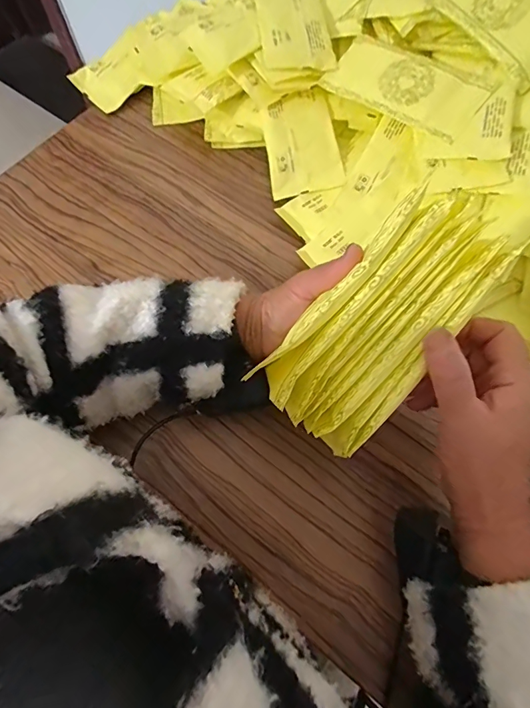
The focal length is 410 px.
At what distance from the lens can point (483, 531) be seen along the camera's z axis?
0.791 ft

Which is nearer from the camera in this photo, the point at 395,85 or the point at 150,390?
the point at 150,390

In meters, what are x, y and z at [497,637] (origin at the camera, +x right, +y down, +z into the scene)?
(0.128, 0.157, 0.227)

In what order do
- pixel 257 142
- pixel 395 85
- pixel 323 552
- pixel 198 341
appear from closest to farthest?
pixel 198 341, pixel 323 552, pixel 395 85, pixel 257 142

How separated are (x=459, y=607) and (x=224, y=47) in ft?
2.045

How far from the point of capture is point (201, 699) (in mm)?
149

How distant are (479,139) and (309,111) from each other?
19.5cm

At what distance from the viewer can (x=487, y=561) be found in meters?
0.237

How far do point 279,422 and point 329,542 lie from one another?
11.3 cm

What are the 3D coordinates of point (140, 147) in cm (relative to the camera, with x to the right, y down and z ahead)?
(-15.9, -26.3, 52.1)

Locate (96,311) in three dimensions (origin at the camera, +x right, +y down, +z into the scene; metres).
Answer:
(-0.133, -0.033, 0.324)

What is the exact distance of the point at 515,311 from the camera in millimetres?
411

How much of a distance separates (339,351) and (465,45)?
0.454 m

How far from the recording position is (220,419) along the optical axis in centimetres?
39.3

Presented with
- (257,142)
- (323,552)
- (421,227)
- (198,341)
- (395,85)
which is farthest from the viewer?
(257,142)

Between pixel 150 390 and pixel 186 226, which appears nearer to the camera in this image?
pixel 150 390

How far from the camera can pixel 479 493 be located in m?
0.242

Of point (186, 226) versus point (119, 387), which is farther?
point (186, 226)

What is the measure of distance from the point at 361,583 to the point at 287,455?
11.9 centimetres

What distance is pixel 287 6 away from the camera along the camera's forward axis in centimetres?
51.5

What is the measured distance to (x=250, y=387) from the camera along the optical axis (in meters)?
0.323

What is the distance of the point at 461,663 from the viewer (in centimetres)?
23.2

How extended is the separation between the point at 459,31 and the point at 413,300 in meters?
0.420
